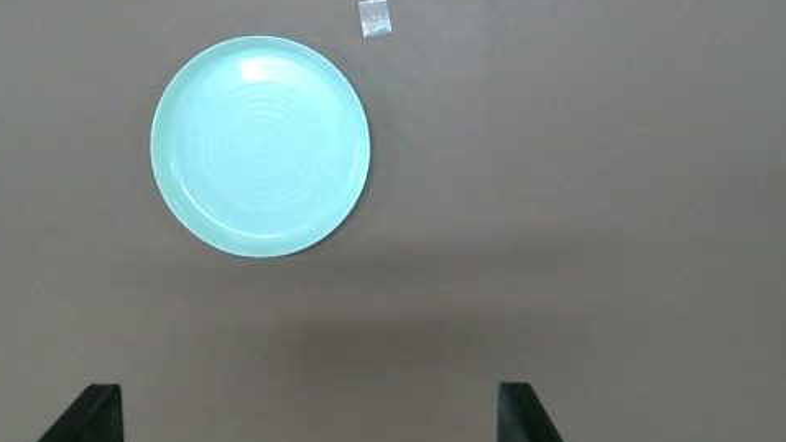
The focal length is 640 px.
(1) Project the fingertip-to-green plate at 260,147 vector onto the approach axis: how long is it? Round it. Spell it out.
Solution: thirty-eight centimetres
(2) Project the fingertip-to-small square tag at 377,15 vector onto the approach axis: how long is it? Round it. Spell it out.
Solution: thirty-eight centimetres
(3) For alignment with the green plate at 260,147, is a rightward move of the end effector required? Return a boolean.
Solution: false
